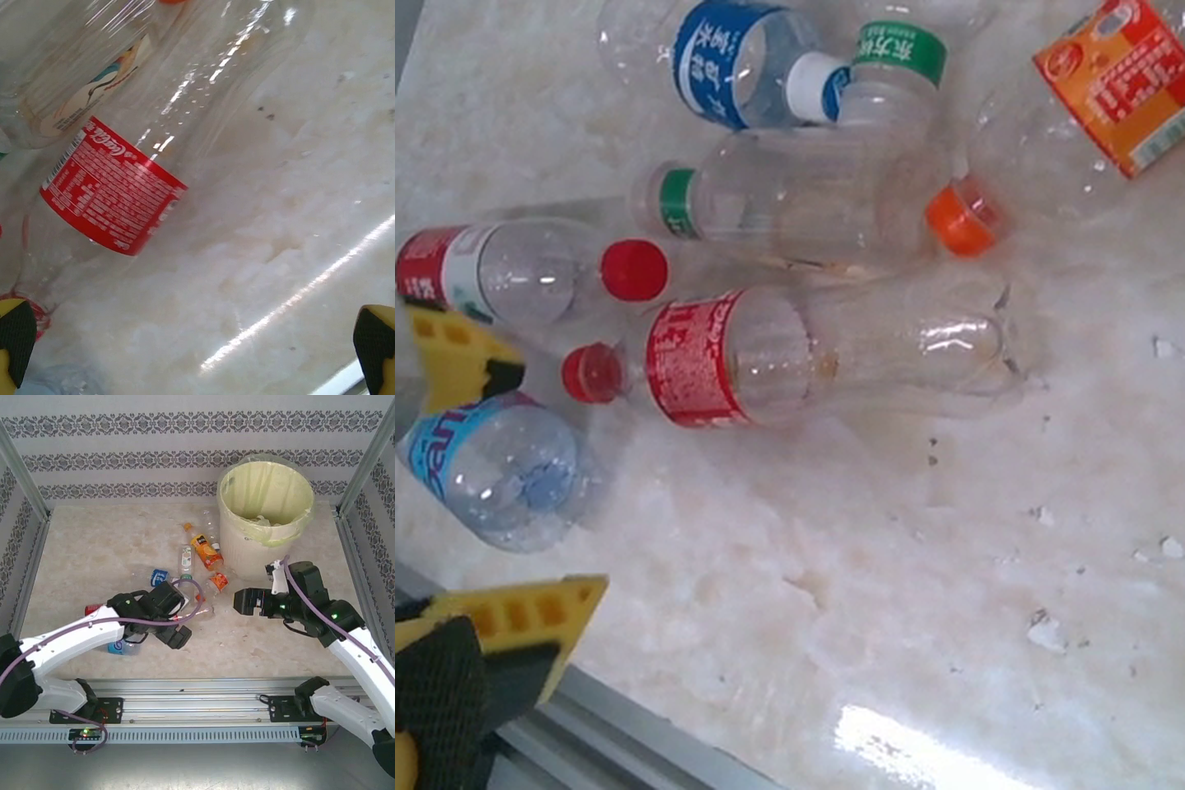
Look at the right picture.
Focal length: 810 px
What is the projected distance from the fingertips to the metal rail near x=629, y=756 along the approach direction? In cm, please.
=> Roughly 20cm ahead of the tips.
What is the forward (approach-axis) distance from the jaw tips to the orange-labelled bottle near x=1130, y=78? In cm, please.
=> 22cm.
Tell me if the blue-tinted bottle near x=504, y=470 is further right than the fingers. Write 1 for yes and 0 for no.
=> 0
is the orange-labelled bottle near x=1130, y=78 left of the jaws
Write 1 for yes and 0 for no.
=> 0
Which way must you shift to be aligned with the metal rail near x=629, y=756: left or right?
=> Left, that's it.
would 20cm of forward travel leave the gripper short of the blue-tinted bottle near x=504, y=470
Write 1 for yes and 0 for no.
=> 1
